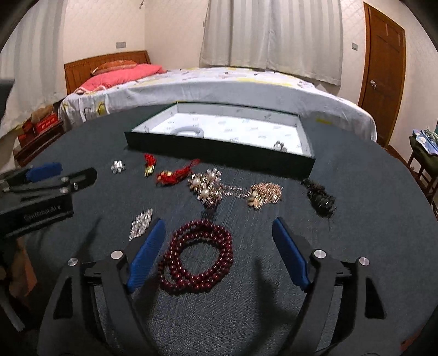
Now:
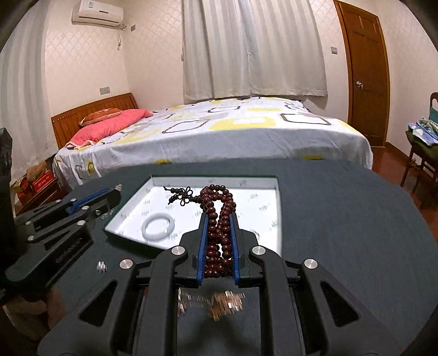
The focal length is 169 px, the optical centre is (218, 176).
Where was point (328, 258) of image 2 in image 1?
[348, 179]
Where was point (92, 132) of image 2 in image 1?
[105, 80]
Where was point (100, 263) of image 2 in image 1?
[117, 162]
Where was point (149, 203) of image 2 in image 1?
[174, 122]
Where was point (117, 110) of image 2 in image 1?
[132, 62]
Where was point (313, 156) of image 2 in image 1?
[324, 120]
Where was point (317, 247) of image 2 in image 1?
[337, 169]
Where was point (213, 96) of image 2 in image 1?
[229, 63]
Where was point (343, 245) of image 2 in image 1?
[358, 175]
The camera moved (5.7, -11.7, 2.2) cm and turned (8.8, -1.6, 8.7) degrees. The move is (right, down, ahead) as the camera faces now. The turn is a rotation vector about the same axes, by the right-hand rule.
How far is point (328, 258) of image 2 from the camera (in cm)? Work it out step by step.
In image 1: (348, 179)
Lens distortion: too large to triangulate
Estimated depth ≈ 18.9 cm
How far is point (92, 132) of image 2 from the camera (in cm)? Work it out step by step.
In image 1: (105, 80)
Lens distortion: too large to triangulate
Estimated depth ≈ 102.9 cm
